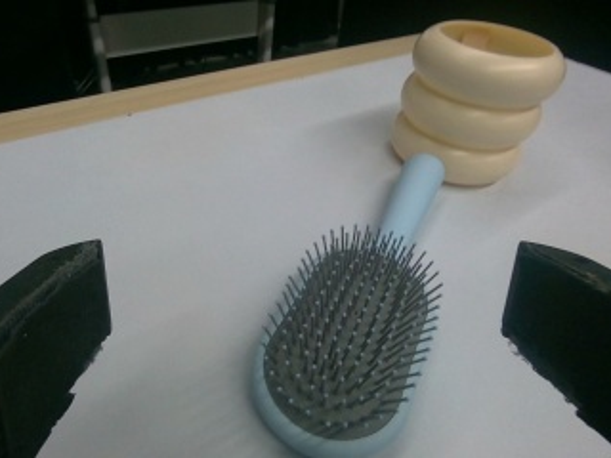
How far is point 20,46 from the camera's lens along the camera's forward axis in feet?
3.838

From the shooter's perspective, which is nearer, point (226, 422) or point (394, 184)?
point (226, 422)

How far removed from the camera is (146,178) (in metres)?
0.296

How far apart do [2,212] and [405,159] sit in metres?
0.293

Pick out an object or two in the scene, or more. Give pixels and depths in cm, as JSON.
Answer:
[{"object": "ringed holder", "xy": [476, 102], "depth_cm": 28.9}, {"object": "hairbrush", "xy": [354, 344], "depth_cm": 18.6}]

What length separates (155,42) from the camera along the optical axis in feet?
5.168

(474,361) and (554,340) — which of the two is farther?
(474,361)

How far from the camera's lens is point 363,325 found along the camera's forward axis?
194mm

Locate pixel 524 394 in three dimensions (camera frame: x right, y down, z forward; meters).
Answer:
(0.107, 0.081, 0.212)

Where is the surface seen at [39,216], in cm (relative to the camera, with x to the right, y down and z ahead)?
(-17.2, -0.8, 25.2)

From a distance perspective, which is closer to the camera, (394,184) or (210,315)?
(210,315)

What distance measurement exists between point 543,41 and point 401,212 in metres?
0.173

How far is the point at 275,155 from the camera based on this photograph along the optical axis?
0.340 meters

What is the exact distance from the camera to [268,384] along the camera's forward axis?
178mm

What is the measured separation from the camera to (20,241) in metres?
0.235

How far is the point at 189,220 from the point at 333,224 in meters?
0.097

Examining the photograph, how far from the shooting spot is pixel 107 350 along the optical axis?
194 mm

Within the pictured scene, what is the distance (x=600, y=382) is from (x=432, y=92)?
265 millimetres
